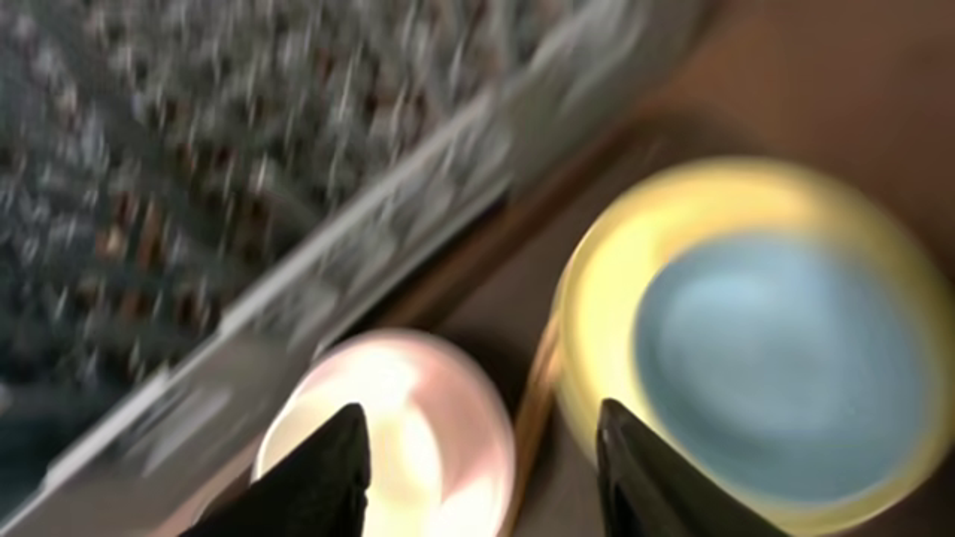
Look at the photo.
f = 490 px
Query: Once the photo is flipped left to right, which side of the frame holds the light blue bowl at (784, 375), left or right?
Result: Left.
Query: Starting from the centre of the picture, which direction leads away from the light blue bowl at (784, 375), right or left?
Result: Left.
